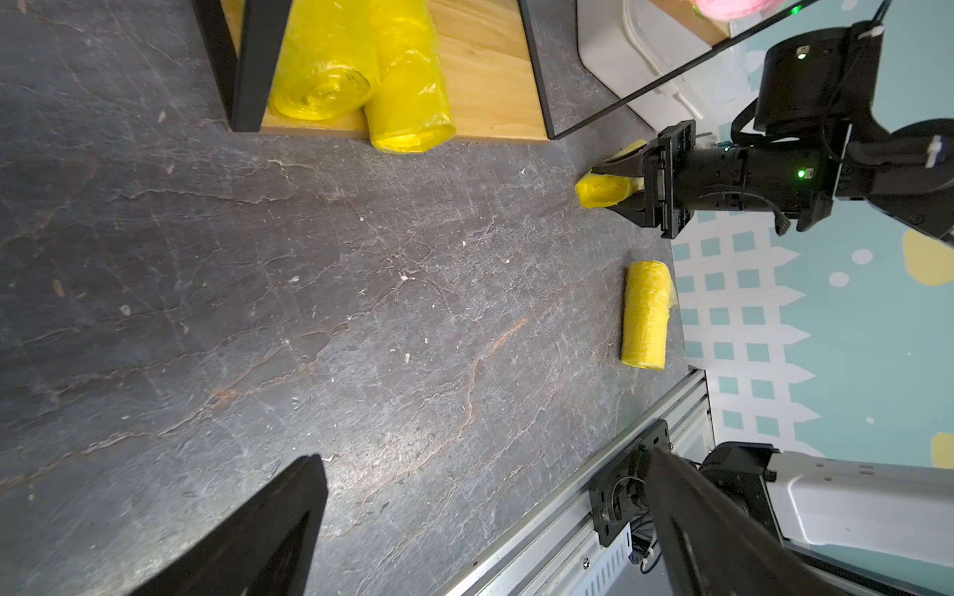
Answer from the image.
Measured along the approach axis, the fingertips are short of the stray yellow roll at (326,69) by 128mm.
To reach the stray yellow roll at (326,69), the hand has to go left.
